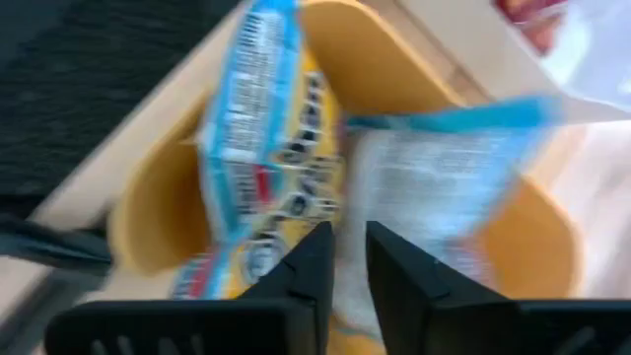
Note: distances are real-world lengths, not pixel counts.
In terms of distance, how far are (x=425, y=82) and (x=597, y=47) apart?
9.90 inches

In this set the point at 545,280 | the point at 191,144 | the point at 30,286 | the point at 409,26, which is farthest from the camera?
the point at 409,26

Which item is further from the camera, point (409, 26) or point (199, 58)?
point (409, 26)

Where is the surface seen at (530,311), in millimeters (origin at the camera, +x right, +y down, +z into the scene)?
(23, 14, 35)

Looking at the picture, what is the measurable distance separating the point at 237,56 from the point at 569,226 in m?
0.182

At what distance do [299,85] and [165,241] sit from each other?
0.280 feet

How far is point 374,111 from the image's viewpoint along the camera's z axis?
0.617 feet

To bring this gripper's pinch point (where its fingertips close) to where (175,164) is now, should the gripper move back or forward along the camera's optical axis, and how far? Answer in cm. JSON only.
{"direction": "forward", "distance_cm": 2.1}

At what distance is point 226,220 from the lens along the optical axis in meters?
0.111

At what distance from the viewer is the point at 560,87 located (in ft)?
0.655

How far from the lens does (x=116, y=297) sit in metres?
0.179

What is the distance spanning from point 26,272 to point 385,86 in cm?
20.5

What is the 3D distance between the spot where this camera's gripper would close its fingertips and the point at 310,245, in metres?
0.028

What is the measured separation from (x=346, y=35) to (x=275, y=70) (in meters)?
0.060

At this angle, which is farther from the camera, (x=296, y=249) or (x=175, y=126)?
(x=175, y=126)

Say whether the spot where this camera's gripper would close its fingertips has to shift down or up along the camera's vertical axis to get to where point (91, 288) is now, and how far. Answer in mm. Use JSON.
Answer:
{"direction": "down", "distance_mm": 38}

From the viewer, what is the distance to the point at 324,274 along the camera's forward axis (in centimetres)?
7.0

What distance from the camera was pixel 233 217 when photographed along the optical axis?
11.1 cm

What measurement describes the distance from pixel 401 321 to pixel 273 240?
58 millimetres

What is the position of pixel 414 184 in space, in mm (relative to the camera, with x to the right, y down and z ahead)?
(38, 2, 128)

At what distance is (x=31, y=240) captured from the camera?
5.83 inches

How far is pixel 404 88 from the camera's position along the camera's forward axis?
6.34 inches

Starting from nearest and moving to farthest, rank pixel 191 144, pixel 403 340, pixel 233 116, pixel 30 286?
1. pixel 403 340
2. pixel 233 116
3. pixel 191 144
4. pixel 30 286

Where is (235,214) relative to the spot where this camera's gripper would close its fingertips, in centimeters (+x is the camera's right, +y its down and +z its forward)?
(-3.9, -0.7, 0.1)

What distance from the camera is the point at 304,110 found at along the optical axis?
0.112m

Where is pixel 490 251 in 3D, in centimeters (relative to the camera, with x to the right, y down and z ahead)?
(11.5, 4.8, 21.3)
